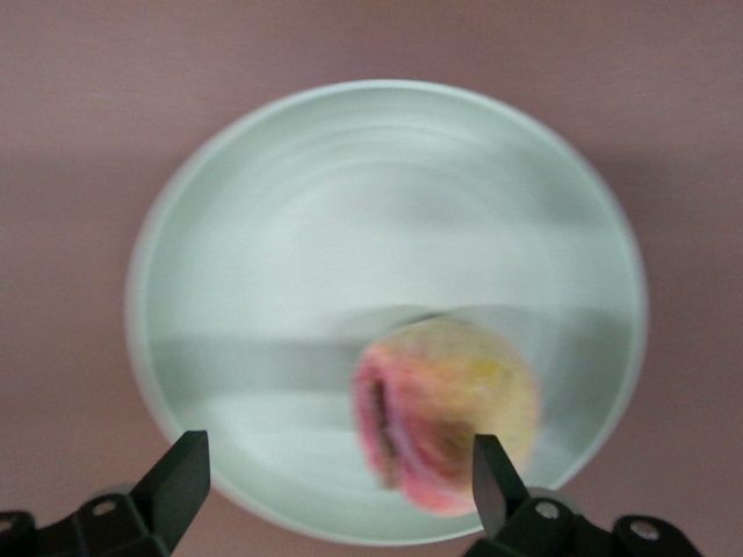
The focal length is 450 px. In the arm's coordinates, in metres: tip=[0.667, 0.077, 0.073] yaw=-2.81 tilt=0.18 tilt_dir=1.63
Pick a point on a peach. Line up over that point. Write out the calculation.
Peach: at (448, 406)
Going straight down, the gripper lands at: (356, 370)
Gap right in the picture ≈ 0.041 m
Gap up in the picture ≈ 0.002 m
Picture right, in the arm's axes = (cos(yaw), sin(yaw)) = (cos(-2.81), sin(-2.81)) = (-0.946, -0.326)
Picture up, in the arm's axes = (-sin(yaw), cos(yaw)) = (0.326, -0.946)
Move = gap right × picture right + gap up × picture up = 0.041 × (-0.946, -0.326) + 0.002 × (0.326, -0.946) = (-0.038, -0.015) m
New position = tip + move = (0.667, 0.077) + (-0.038, -0.015) = (0.629, 0.062) m
Distance to move = √((-0.038)² + (-0.015)²) = 0.041 m
Lined up before moving (within 0.02 m)? 0.041 ≥ 0.02, so no
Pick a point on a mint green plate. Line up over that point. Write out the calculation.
Mint green plate: at (348, 222)
Going straight down, the gripper lands at: (356, 370)
Gap right in the picture ≈ -0.002 m
Gap up in the picture ≈ 0.071 m
Picture right, in the arm's axes = (cos(yaw), sin(yaw)) = (cos(-2.81), sin(-2.81)) = (-0.946, -0.326)
Picture up, in the arm's axes = (-sin(yaw), cos(yaw)) = (0.326, -0.946)
Move = gap right × picture right + gap up × picture up = -0.002 × (-0.946, -0.326) + 0.071 × (0.326, -0.946) = (0.025, -0.067) m
New position = tip + move = (0.667, 0.077) + (0.025, -0.067) = (0.692, 0.010) m
Distance to move = √(0.025² + (-0.067)²) = 0.072 m
Lined up before moving (within 0.02 m)? 0.072 ≥ 0.02, so no
